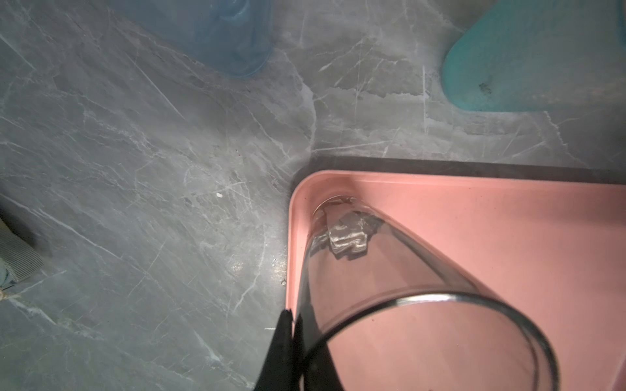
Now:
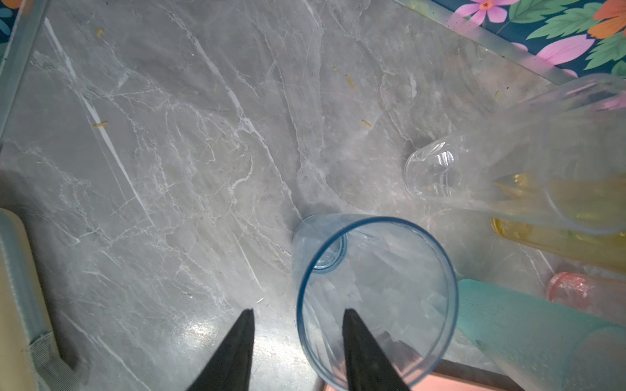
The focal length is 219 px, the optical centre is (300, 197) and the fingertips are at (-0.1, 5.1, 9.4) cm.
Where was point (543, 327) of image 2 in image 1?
out of view
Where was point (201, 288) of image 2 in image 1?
[117, 134]
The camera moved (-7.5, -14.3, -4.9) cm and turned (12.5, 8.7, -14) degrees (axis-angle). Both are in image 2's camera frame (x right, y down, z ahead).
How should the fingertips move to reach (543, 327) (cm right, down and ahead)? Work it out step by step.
In image 1: out of view, so can't triangulate
Depth ≈ 17.4 cm
Right of the camera ≈ 19.4 cm
Down from the camera ≈ 9.6 cm
From the fingertips = (right, down, depth) - fingertips = (19.4, 9.6, 17.4) - (-0.1, 5.1, 9.4) = (19.5, 4.5, 8.0) cm
Between the fingers? no
